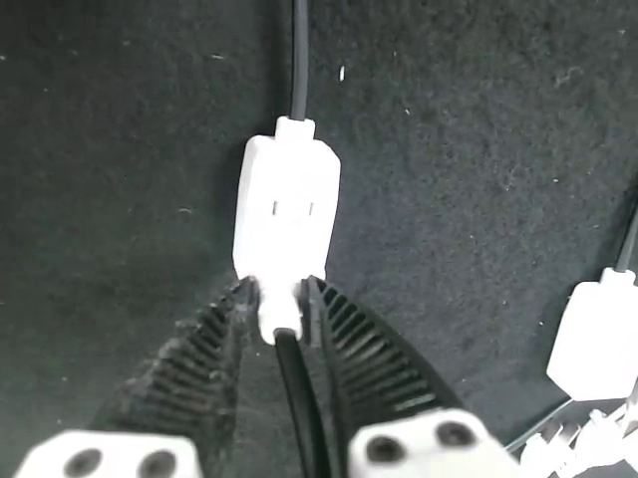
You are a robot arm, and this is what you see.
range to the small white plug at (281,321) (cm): 12.5
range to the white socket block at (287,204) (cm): 14.4
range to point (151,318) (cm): 16.8
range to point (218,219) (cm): 15.6
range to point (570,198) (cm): 17.8
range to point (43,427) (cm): 18.4
